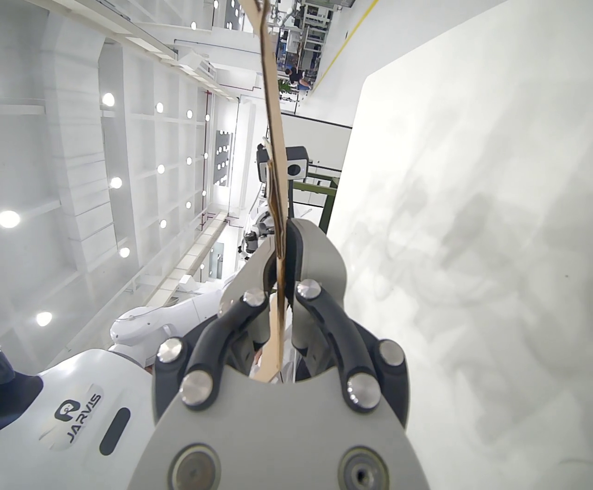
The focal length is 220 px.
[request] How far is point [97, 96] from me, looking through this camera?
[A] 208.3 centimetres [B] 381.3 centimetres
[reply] B
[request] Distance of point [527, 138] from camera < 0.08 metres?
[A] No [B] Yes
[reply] A
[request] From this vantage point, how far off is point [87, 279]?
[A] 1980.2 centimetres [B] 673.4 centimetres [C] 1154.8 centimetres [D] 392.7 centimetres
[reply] D
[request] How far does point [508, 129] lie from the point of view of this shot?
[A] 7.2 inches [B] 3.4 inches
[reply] A
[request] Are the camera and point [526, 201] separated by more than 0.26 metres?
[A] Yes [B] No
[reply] B
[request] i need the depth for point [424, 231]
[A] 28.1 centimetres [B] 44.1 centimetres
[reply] A
